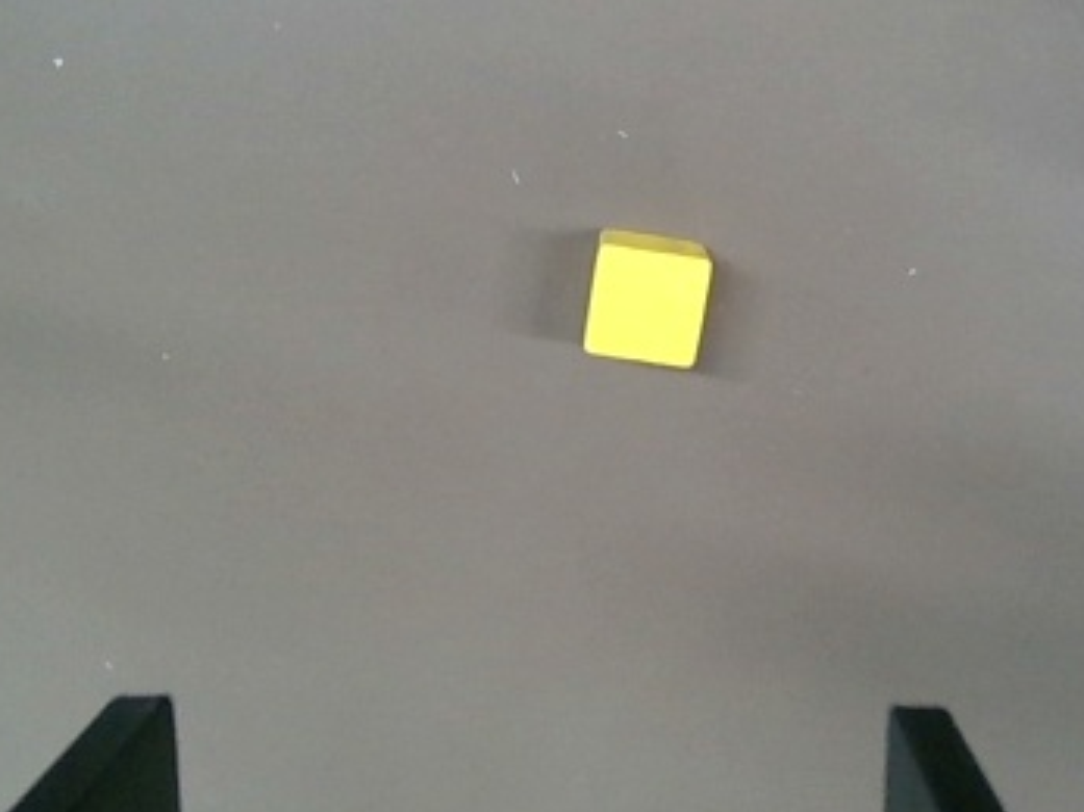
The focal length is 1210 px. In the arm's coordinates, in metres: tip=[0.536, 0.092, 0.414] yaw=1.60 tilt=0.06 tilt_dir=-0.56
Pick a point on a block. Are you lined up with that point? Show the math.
Block: pixel (648, 301)
Going straight down, the gripper lands at: (618, 294)
Error right in the image ~ 0.013 m
Error up in the image ~ -0.003 m
Image right, in the arm's axes = (cos(yaw), sin(yaw)) = (cos(1.60), sin(1.60)) = (-0.029, 1.000)
Image up, in the arm's axes = (-sin(yaw), cos(yaw)) = (-1.000, -0.029)
Move = error right * image right + error up * image up = 0.013 * (-0.029, 1.000) + (-0.003) * (-1.000, -0.029) = (0.003, 0.013) m
New position = tip + move = (0.536, 0.092) + (0.003, 0.013) = (0.539, 0.105) m
Length of the move = sqrt(0.003**2 + 0.013**2) = 0.013 m
Lined up (within 0.02 m)? 0.013 < 0.02, so yes
